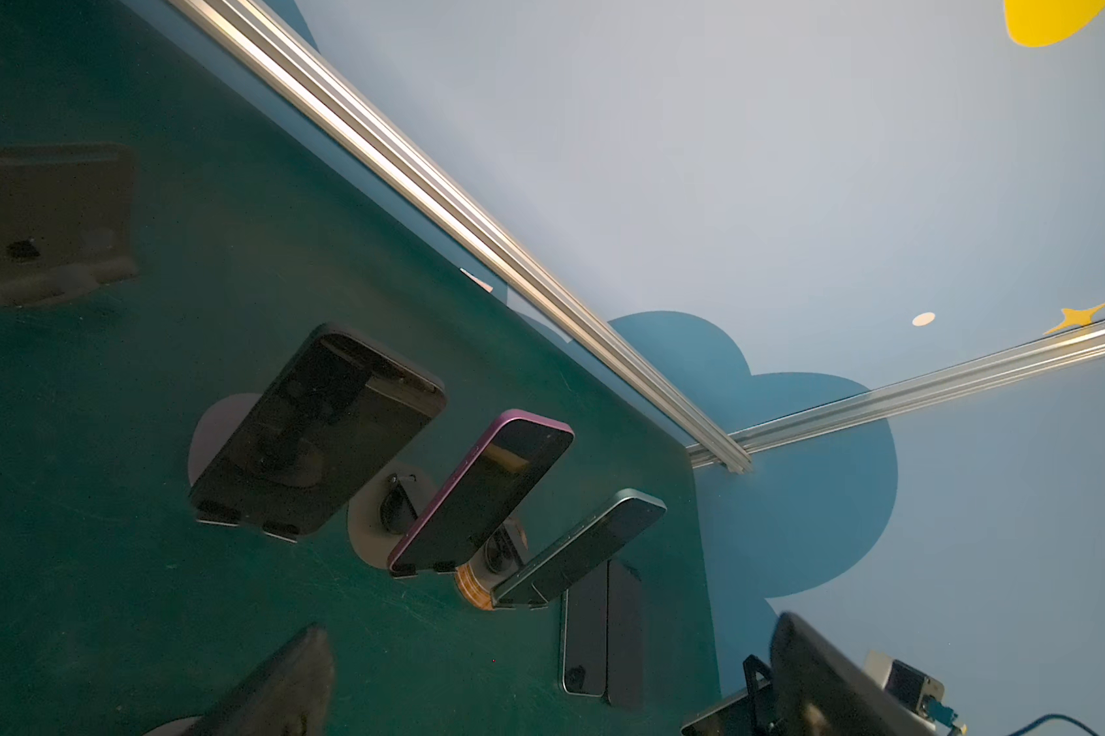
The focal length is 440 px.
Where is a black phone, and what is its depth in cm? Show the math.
Location: (347, 402)
Edge pixels: (258, 399), (363, 484)
Apparent size = sqrt((363 - 258)**2 + (484 - 399)**2) = 135 px
True size ~ 7.1 cm
Distance from the camera = focal length * true size / apparent size = 440 * 7.1 / 135 = 23.1 cm
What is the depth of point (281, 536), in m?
0.265
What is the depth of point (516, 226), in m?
0.481
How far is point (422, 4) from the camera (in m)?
0.327
